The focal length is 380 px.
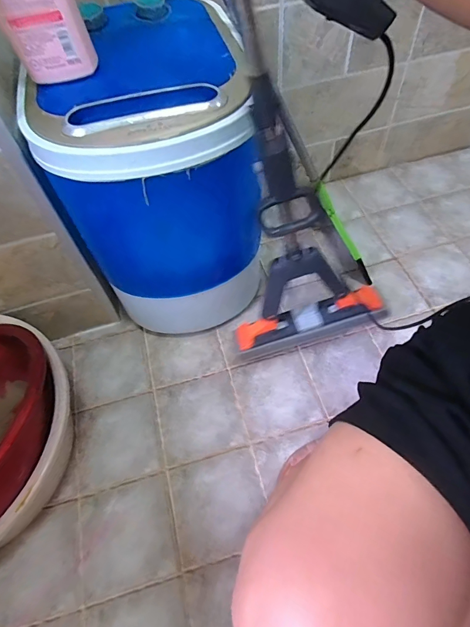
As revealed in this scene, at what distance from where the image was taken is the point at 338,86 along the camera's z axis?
0.79 metres

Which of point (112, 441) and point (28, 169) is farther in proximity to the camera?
point (112, 441)

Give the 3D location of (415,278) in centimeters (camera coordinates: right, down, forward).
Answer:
(40.3, -7.9, 84.3)

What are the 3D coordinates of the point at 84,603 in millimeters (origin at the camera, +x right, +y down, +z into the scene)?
(-217, 418, 562)

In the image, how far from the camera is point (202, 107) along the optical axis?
1.468 ft

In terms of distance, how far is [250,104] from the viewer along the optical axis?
42.5 centimetres

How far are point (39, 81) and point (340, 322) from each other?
0.58m

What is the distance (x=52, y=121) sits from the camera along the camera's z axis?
1.444ft

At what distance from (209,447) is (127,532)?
0.18m

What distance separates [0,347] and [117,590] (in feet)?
1.41

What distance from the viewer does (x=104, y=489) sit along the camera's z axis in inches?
25.36

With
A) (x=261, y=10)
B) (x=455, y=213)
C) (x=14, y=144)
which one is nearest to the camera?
(x=14, y=144)

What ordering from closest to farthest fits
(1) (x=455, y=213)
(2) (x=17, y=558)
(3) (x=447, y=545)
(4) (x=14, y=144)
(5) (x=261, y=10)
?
(3) (x=447, y=545), (4) (x=14, y=144), (2) (x=17, y=558), (5) (x=261, y=10), (1) (x=455, y=213)

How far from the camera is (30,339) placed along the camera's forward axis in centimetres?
61.2

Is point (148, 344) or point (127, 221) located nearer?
point (127, 221)

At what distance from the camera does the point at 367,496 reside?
288mm

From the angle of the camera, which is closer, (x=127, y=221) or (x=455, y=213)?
(x=127, y=221)

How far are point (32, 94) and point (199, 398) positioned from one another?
54.5 centimetres

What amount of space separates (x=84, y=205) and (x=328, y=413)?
1.780ft

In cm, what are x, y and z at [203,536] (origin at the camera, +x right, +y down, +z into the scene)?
(-4.9, 34.7, 60.3)

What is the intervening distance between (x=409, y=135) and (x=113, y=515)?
1.09m

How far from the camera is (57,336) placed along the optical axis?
0.80 metres

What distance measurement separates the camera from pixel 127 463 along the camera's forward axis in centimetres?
66.2
